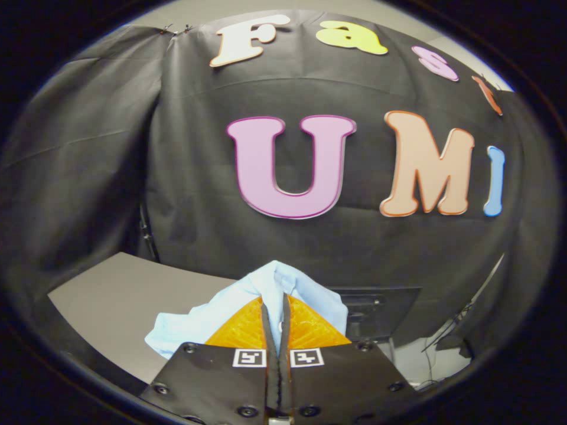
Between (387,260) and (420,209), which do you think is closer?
(420,209)

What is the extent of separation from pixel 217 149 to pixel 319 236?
1.225 feet

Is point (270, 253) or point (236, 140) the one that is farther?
point (270, 253)

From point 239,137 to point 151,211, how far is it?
1.150 ft

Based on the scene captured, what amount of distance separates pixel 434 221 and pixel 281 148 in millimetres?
482

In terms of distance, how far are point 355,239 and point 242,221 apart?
0.307m

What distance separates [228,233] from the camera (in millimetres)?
532

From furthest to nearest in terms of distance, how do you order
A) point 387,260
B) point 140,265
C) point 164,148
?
1. point 387,260
2. point 164,148
3. point 140,265

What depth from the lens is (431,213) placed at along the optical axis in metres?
0.426

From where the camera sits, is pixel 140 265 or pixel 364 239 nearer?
pixel 140 265

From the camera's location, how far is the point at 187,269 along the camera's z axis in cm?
56.0

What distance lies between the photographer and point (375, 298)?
0.318 m

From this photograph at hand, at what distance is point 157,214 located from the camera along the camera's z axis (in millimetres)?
481

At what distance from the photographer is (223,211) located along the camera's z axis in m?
0.509

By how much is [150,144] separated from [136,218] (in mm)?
247

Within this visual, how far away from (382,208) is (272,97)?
1.340 ft

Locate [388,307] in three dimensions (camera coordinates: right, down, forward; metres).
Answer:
(0.229, 0.230, 0.323)

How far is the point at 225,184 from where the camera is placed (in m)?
0.483

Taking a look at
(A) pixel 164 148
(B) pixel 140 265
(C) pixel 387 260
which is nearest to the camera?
(B) pixel 140 265

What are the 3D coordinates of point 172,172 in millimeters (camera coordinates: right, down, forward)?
(-298, -127, 454)

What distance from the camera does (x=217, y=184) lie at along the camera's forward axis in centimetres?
48.5

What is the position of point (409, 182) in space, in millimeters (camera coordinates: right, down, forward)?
(308, -87, 397)

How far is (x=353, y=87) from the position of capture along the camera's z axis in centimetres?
34.9
